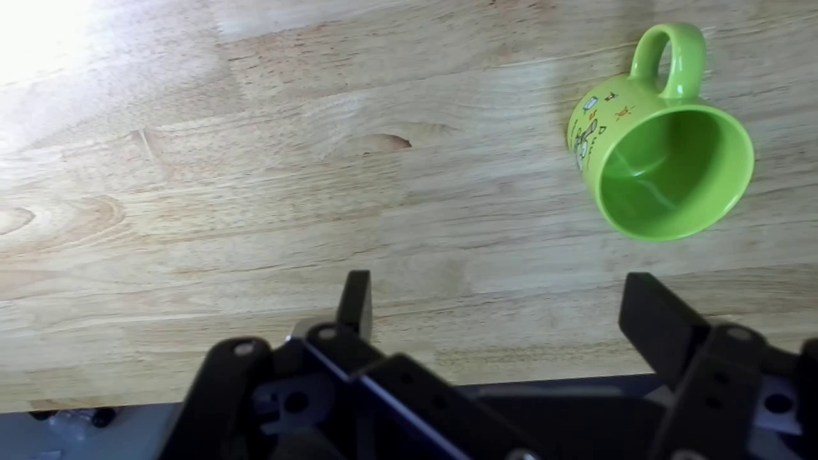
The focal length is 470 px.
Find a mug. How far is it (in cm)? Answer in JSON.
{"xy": [661, 172], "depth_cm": 34.5}
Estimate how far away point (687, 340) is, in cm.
12.5
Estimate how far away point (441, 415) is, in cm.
8.2
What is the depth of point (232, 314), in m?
0.490
